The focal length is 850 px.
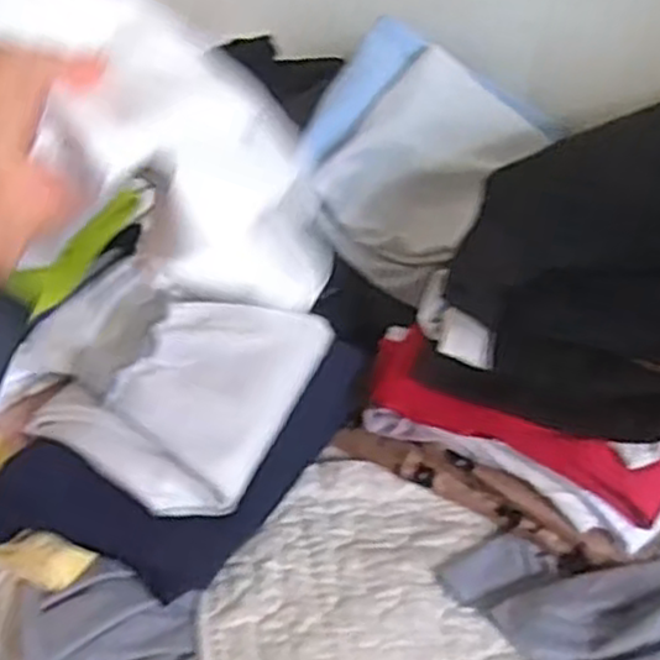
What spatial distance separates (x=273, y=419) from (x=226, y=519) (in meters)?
0.092

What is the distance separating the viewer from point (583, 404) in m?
0.646

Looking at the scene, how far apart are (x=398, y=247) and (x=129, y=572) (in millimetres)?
367

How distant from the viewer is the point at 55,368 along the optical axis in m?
0.758

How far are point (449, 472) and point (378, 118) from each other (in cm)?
32.6

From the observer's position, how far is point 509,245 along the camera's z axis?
0.608m

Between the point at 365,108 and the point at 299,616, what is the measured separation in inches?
18.35

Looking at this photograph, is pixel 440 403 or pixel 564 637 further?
pixel 440 403

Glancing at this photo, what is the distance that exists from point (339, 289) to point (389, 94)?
0.190 metres

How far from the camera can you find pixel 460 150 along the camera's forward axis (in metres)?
0.828

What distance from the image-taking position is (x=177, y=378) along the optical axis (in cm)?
68.4

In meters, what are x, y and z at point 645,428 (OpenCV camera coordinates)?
(0.216, 0.069, 0.633)

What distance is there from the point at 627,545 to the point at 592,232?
234 mm

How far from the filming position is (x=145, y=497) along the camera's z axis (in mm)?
643

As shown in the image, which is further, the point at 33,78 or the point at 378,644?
the point at 378,644

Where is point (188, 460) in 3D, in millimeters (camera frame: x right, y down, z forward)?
(-110, 101, 653)

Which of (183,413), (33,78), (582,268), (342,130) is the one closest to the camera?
(33,78)

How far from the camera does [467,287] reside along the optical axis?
608 millimetres

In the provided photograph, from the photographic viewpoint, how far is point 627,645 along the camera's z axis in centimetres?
60.8

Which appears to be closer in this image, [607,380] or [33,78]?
[33,78]

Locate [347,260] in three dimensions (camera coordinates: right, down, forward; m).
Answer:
(0.014, -0.064, 0.794)

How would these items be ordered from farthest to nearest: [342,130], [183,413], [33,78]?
[342,130], [183,413], [33,78]

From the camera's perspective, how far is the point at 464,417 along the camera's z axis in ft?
2.274
